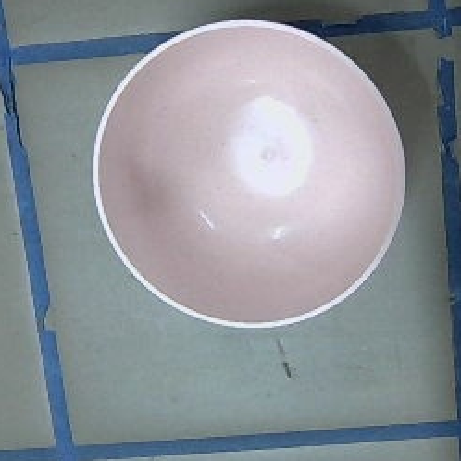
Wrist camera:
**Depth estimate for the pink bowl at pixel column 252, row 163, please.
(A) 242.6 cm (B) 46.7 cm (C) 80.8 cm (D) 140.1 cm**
B

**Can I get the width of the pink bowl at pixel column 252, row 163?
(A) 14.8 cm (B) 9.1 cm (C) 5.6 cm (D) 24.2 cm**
A

